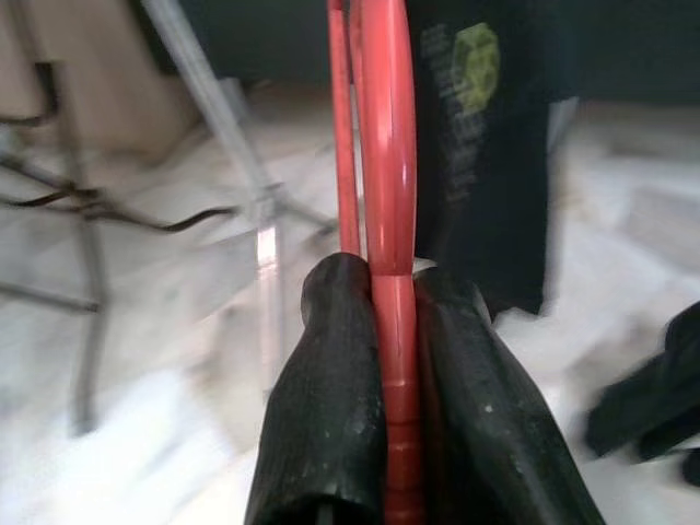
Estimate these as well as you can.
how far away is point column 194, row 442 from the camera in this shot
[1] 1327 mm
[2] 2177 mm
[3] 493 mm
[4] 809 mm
4

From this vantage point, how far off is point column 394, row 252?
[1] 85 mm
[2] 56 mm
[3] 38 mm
1

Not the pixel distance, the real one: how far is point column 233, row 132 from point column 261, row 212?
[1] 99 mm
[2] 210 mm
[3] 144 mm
3

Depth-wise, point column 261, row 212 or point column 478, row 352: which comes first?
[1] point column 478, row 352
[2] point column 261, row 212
1

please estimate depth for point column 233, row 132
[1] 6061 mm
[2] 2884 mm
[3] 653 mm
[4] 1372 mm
3

